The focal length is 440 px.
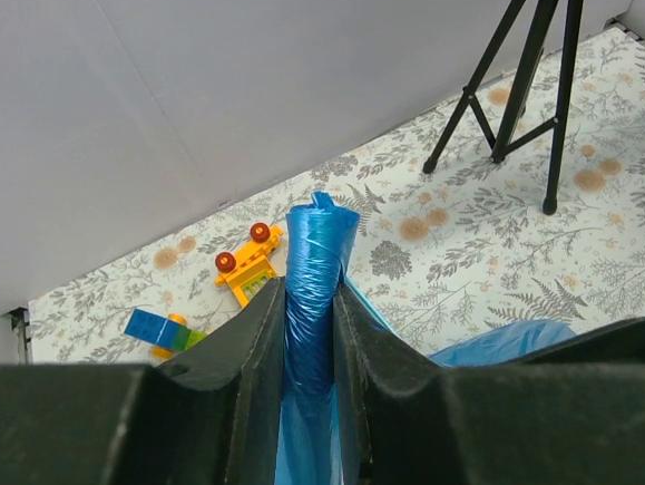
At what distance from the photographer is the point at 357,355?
0.085m

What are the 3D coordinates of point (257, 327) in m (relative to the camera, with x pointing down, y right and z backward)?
(0.019, -0.014, -0.098)

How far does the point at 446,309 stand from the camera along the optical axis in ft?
1.917

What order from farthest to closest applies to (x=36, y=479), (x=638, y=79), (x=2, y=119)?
(x=638, y=79) → (x=2, y=119) → (x=36, y=479)

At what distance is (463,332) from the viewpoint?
1.858 feet

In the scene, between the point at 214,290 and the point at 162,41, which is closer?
the point at 162,41

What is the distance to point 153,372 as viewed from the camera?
0.111 feet

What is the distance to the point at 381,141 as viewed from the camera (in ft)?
2.395

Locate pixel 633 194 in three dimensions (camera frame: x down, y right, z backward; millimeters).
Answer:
(-67, 436, -615)

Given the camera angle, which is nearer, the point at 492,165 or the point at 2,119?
the point at 2,119

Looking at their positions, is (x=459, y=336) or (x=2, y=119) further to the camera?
(x=459, y=336)

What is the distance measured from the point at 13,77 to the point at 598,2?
2.840ft

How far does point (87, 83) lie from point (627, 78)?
0.795 metres

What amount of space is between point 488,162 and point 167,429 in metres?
0.710

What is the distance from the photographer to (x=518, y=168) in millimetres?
663

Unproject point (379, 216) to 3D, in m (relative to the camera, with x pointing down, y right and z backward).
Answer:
(-0.039, 0.086, -0.665)

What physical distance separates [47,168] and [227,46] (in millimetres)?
271

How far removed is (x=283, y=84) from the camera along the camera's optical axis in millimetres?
590

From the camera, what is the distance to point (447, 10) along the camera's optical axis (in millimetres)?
615

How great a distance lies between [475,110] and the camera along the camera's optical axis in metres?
0.586

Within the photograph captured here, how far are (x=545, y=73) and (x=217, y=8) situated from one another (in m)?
0.561

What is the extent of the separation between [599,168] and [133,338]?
72.9cm

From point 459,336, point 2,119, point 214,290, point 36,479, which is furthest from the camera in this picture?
point 214,290
